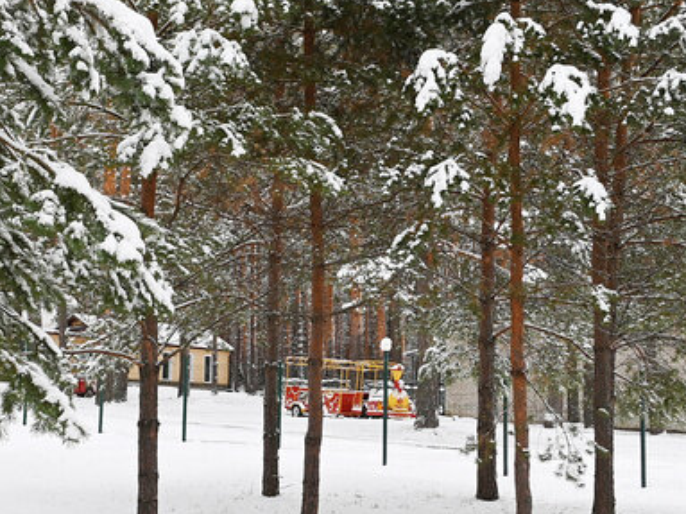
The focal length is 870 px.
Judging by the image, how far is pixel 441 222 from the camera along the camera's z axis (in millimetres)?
9743

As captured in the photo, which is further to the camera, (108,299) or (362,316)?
(362,316)

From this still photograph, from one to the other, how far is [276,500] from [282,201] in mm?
4563

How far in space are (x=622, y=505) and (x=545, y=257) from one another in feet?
14.0

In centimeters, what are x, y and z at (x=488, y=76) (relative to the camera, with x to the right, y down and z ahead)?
(144, -180, 879)

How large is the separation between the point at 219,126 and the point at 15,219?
2.67m

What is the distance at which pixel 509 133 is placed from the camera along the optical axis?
390 inches

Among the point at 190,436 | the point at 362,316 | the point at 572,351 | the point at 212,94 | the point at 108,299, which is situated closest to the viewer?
the point at 108,299

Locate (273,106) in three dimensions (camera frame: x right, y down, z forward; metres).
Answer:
(-0.85, -1.81, 10.58)

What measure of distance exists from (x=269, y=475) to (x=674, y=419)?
19.1 feet

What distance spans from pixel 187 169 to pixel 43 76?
13.0 feet

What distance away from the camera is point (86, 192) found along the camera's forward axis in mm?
6042

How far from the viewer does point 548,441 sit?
1061cm

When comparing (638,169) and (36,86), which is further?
(638,169)

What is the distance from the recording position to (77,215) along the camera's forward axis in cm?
616

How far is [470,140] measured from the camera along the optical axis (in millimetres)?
10481

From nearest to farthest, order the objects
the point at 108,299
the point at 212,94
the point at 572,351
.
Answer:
the point at 108,299, the point at 212,94, the point at 572,351

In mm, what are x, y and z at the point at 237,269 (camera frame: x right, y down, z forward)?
(-1922, 235, 15703)

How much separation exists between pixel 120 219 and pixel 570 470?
6807 mm

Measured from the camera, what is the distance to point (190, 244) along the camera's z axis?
10.9 meters

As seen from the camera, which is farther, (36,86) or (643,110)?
(643,110)

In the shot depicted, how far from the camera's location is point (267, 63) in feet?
35.4

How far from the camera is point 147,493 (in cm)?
1047
